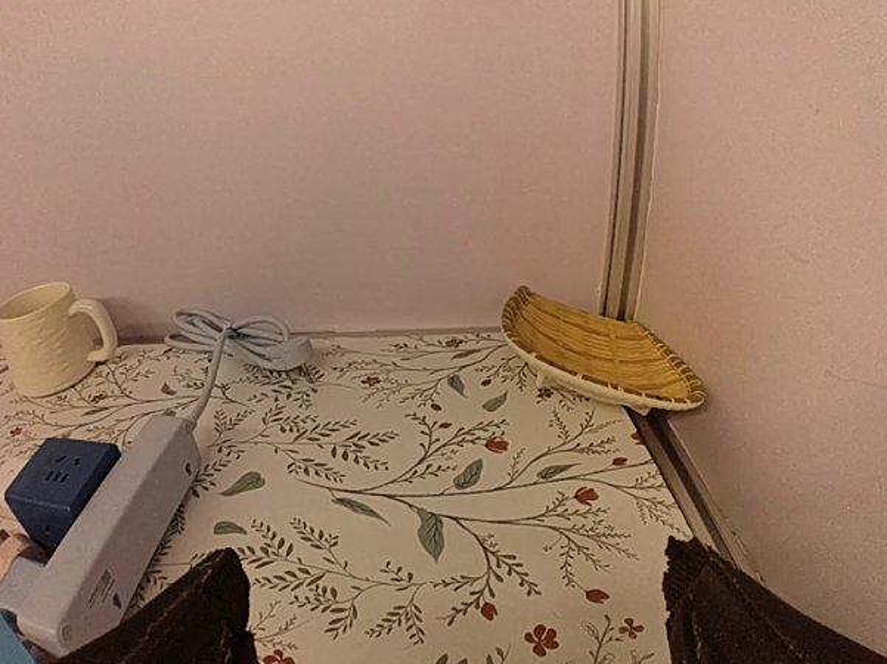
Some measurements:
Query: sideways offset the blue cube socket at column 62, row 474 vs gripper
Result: Left 0.220 metres.
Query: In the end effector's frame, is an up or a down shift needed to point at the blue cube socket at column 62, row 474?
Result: Down.
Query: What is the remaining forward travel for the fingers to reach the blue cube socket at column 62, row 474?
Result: About 0.098 metres.
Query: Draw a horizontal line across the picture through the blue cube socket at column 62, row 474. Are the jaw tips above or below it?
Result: Below.
